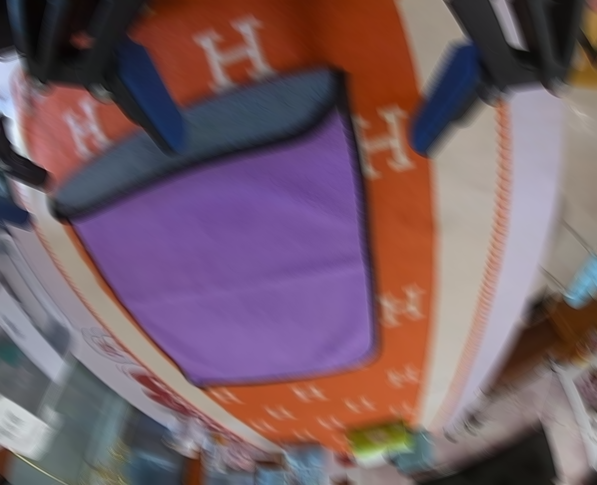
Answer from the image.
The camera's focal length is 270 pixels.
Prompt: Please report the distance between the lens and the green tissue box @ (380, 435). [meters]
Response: 0.464

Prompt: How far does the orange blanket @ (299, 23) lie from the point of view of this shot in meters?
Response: 0.133

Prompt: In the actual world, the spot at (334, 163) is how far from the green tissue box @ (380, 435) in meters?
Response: 0.587

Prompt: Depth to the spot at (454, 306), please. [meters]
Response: 0.272

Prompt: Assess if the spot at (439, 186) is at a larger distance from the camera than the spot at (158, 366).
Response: no

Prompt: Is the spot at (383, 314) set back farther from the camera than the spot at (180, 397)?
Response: no

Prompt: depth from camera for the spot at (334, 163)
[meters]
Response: 0.183

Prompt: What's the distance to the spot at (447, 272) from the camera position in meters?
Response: 0.244

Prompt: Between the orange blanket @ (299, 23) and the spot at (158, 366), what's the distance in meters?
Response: 0.480

